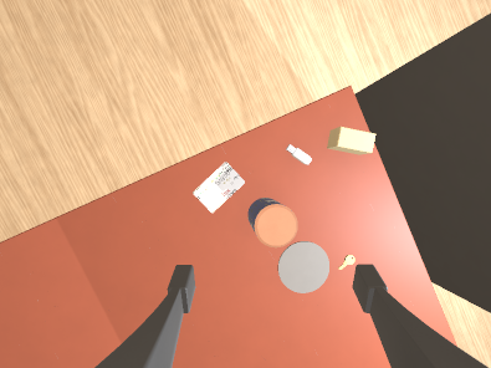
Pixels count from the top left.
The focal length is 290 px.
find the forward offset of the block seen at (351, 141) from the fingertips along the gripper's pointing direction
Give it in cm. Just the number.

39.6

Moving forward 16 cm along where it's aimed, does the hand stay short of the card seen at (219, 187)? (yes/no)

Yes.

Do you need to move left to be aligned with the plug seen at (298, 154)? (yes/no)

No.

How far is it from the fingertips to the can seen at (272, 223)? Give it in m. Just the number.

0.302

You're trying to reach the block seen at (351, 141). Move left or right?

right

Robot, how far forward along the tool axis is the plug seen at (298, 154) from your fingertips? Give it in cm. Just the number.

41.6

